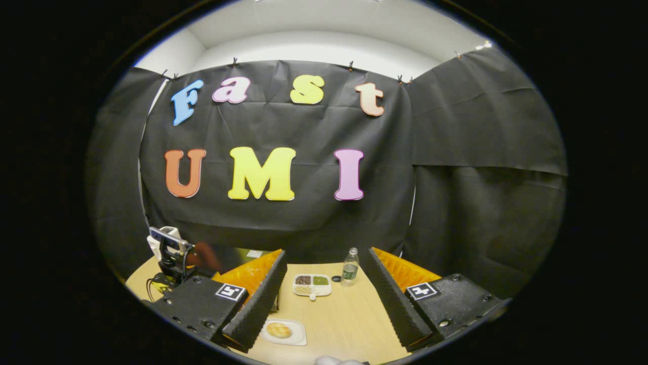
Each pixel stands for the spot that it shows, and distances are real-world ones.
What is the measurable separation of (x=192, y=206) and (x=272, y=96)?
0.838 meters

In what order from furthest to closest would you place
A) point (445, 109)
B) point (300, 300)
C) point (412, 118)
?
point (412, 118) > point (445, 109) > point (300, 300)

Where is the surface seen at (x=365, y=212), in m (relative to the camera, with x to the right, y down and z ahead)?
(0.230, 0.175, 0.894)

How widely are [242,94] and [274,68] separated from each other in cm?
29.9

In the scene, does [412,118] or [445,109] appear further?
[412,118]

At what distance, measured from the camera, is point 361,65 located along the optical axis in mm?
866

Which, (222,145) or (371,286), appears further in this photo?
(222,145)

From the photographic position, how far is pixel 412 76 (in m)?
0.892

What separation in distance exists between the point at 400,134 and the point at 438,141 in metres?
0.272

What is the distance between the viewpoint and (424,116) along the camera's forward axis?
2.595ft

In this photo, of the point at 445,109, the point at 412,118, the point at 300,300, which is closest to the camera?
the point at 300,300

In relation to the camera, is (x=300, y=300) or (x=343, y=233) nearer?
(x=300, y=300)

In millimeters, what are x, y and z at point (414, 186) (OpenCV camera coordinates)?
(577, 5, 926)

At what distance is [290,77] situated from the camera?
772 millimetres

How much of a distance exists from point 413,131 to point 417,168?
0.288 m

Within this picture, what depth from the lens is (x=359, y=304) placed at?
1.471ft

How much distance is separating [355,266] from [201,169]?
916mm

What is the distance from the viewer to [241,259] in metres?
0.462

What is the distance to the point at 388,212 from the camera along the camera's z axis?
2.988ft

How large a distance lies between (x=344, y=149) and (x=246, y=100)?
66.3cm

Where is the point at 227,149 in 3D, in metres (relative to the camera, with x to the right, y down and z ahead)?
(-0.520, -0.216, 0.726)

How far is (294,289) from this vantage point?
0.524 metres

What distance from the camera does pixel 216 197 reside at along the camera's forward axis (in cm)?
71.5
